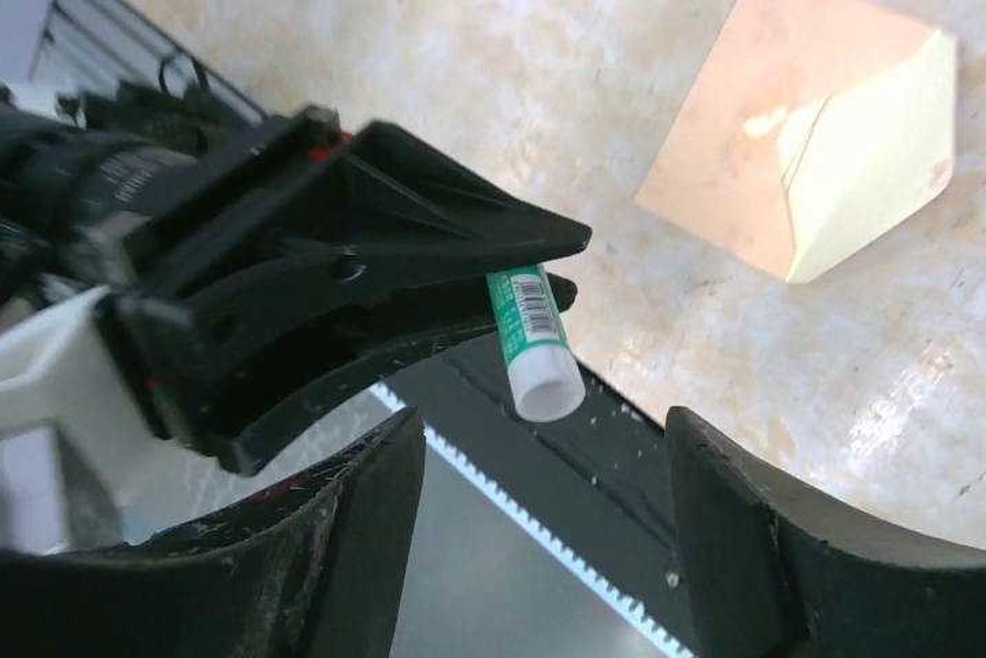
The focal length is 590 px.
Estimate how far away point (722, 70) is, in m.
0.37
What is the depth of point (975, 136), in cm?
32.8
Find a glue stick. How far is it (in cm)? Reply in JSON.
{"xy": [545, 380], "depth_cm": 15.8}
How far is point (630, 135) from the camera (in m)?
0.40
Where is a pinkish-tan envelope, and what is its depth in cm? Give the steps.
Pixel: (804, 158)
Opposite edges: (701, 72), (937, 194)
Apparent size = √((937 − 701)² + (194 − 72)²) = 266 px
Real size ≈ 15.9 cm
Distance from the camera = focal length × real size ÷ apparent size = 590 × 15.9 ÷ 266 = 35.3 cm
